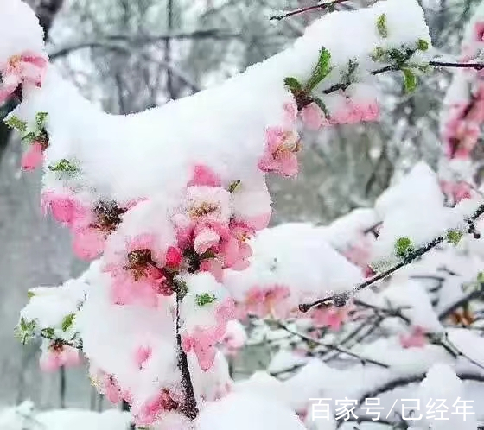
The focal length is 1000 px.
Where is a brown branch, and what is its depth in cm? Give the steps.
Location: (184, 365)
Opposite edges: (174, 281), (191, 419)
Size in the image = sqrt((191 - 174)**2 + (419 - 281)**2) = 139 px
Physical size ~ 7.0 cm
Depth = focal length * physical size / size in the image = 1000 * 7.0 / 139 = 50.4 cm
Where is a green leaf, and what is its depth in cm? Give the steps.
Location: (320, 69)
Opposite edges: (310, 90), (328, 51)
Size in the image = sqrt((328 - 310)**2 + (90 - 51)**2) = 43 px
Physical size ~ 2.2 cm
Depth = focal length * physical size / size in the image = 1000 * 2.2 / 43 = 51.2 cm
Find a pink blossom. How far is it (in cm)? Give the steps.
Location: (138, 273)
Opposite edges: (132, 303), (145, 234)
Size in the image = sqrt((145 - 132)**2 + (303 - 234)**2) = 70 px
Physical size ~ 3.3 cm
Depth = focal length * physical size / size in the image = 1000 * 3.3 / 70 = 47.1 cm
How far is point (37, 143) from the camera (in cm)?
52.9
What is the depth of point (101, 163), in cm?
49.8
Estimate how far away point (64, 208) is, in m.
0.484
